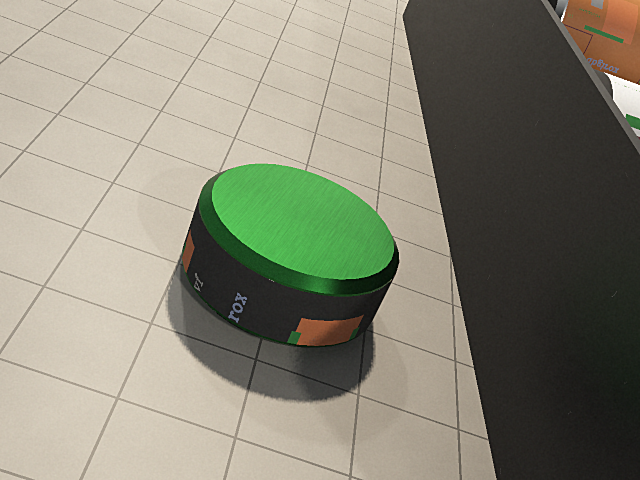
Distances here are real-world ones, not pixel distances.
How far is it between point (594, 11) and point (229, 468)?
37.8 cm

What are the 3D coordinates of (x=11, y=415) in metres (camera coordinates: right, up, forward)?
(-0.094, -0.053, 0.263)

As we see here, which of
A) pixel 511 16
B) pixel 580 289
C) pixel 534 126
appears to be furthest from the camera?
pixel 511 16

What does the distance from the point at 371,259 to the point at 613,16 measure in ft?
0.928

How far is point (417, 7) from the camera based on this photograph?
27.11 inches

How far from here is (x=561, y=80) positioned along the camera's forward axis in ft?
1.193

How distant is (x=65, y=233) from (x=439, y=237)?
19.2cm

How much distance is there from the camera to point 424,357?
0.358 m

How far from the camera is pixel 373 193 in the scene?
1.508 feet

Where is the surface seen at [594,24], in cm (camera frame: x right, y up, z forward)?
(16.6, 13.0, 52.1)

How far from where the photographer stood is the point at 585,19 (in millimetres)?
520

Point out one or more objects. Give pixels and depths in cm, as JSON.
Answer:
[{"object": "can", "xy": [288, 255], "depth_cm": 32.0}]

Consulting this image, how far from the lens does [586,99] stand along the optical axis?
33.4 centimetres

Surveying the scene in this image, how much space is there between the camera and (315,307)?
0.319 meters

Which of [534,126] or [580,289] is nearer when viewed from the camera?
[580,289]

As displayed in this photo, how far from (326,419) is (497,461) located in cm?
6.6

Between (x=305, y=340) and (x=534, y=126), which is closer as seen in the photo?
(x=305, y=340)

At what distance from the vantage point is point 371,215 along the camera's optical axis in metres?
0.366
